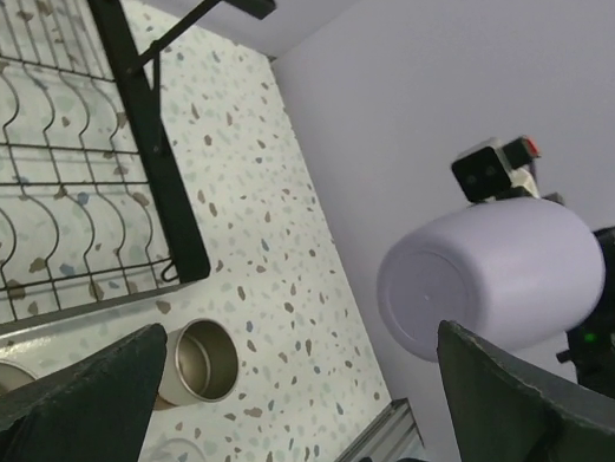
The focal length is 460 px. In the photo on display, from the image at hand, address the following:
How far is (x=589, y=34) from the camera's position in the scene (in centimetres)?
68.2

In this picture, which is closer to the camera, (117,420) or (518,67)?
(117,420)

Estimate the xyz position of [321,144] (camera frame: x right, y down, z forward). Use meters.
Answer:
(0.029, -0.173, 0.937)

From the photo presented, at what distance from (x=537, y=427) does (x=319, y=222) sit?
77.8 centimetres

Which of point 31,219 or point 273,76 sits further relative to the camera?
point 273,76

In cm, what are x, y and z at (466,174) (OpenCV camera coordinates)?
(13.2, -4.7, 37.9)

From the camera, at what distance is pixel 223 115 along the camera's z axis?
0.73m

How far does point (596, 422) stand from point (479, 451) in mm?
45

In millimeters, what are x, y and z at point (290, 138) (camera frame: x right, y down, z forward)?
(-30, -173, 880)

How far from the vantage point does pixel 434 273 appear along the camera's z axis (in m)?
0.17

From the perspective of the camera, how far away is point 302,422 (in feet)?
2.03

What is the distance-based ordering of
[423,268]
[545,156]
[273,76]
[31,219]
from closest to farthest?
[423,268], [31,219], [545,156], [273,76]

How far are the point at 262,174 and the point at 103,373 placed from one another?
0.67 metres

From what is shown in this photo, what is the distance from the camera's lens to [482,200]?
379 mm

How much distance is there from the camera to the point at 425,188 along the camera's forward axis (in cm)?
82.8

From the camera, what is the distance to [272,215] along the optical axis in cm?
73.9

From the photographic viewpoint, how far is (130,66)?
0.53m

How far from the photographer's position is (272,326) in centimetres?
64.1

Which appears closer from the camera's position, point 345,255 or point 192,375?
point 192,375

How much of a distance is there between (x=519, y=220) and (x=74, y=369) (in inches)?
6.95

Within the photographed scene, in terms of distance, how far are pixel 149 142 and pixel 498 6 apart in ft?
1.98

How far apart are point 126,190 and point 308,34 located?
571 millimetres

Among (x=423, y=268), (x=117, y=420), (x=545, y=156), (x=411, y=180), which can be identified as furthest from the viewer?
(x=411, y=180)
